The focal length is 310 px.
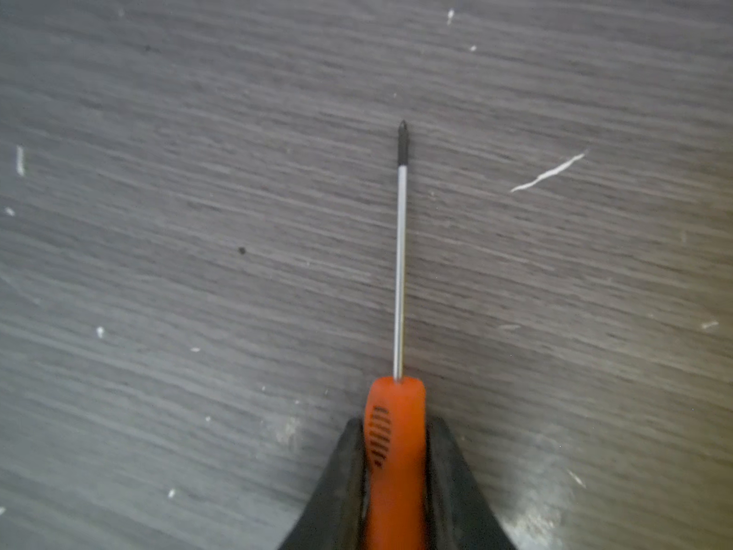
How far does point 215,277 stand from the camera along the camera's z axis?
0.104 m

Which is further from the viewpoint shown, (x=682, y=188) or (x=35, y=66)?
(x=35, y=66)

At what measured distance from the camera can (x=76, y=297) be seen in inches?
4.40

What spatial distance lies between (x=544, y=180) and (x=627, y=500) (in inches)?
3.47

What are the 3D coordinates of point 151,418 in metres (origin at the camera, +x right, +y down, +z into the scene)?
(-0.071, 0.044, 0.108)

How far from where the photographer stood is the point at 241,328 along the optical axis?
102mm

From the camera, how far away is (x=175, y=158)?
105 millimetres

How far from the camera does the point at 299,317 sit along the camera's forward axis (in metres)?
0.099

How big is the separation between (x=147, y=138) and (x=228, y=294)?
57 mm

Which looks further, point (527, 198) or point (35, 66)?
point (35, 66)

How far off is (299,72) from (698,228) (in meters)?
0.125

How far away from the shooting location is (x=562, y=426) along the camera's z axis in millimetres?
86

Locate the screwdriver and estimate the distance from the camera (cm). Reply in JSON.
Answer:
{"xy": [397, 398], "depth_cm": 8.0}

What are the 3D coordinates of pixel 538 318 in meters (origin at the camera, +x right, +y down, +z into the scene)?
(0.051, 0.012, 0.087)

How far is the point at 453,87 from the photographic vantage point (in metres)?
0.090

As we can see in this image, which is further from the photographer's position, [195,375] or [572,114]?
[195,375]

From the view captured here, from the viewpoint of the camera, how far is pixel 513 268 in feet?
0.289

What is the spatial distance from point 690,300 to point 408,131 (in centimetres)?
9.2
